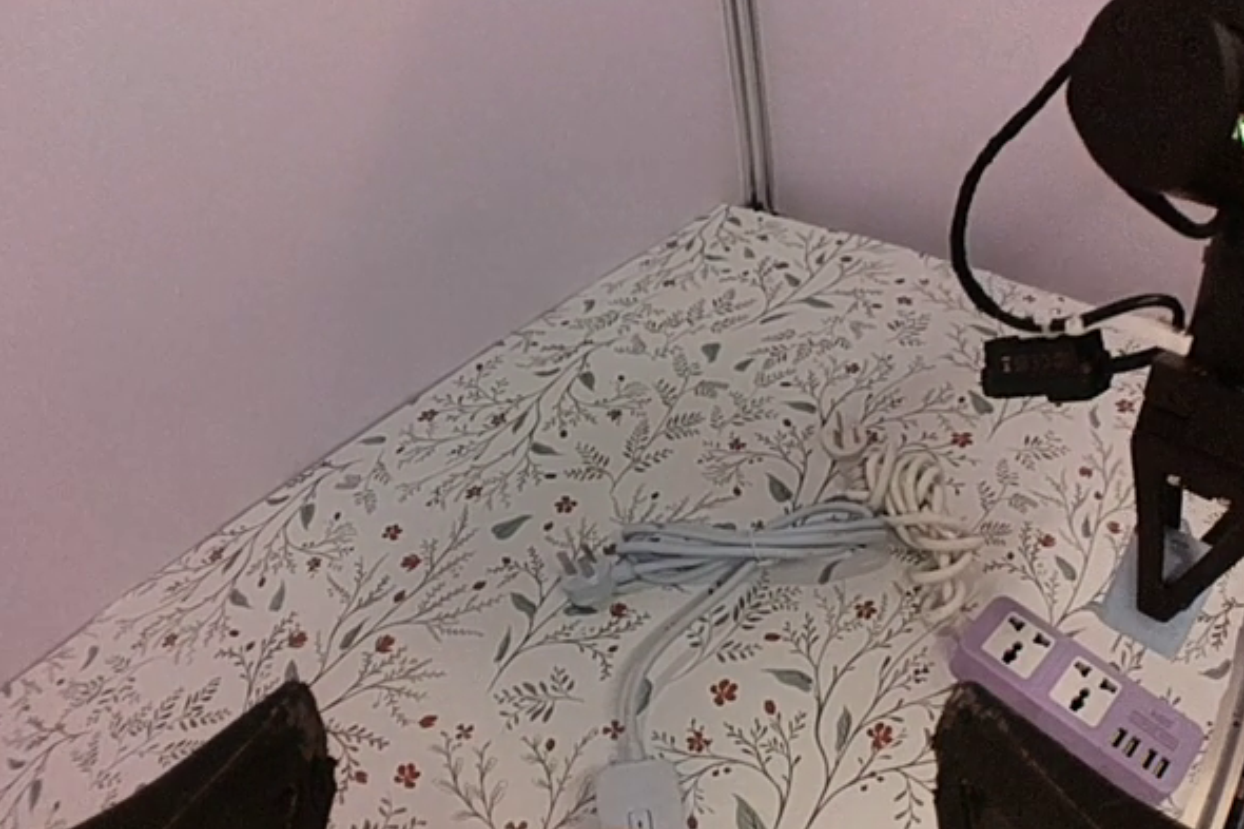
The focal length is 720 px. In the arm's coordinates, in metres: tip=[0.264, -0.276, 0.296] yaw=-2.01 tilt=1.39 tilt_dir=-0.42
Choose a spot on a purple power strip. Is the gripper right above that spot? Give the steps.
Purple power strip: pixel (1133, 737)
Where the gripper would land: below the image
Offset right in the image ≈ 0.234 m
Offset up in the image ≈ 0.071 m
Image right, in the arm's axes = (cos(yaw), sin(yaw)) = (cos(-2.01), sin(-2.01)) = (-0.425, -0.905)
Image up, in the arm's axes = (-sin(yaw), cos(yaw)) = (0.905, -0.425)
Move = offset right × image right + offset up × image up = 0.234 × (-0.425, -0.905) + 0.071 × (0.905, -0.425) = (-0.035, -0.242) m
Goal = tip + move = (0.264, -0.276) + (-0.035, -0.242) = (0.229, -0.518) m
Distance to move = √((-0.035)² + (-0.242)²) = 0.245 m
Lined up (within 0.02 m)? 0.245 ≥ 0.02, so no
